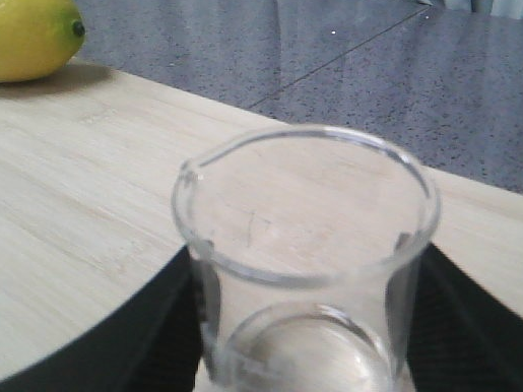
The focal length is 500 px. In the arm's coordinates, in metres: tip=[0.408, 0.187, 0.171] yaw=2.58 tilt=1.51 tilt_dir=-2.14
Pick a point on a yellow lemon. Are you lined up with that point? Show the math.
Yellow lemon: pixel (31, 21)
Where the gripper would land if lowered straight down: (312, 358)
Offset right in the picture ≈ -0.137 m
Offset up in the picture ≈ 0.164 m
Picture right, in the arm's axes = (cos(yaw), sin(yaw)) = (cos(2.58), sin(2.58)) = (-0.846, 0.533)
Picture up, in the arm's axes = (-sin(yaw), cos(yaw)) = (-0.533, -0.846)
Move = offset right × picture right + offset up × picture up = -0.137 × (-0.846, 0.533) + 0.164 × (-0.533, -0.846) = (0.028, -0.212) m
Target = tip + move = (0.408, 0.187) + (0.028, -0.212) = (0.436, -0.025) m
Distance to move = √(0.028² + (-0.212)²) = 0.214 m
Lined up (within 0.02 m)? 0.214 ≥ 0.02, so no
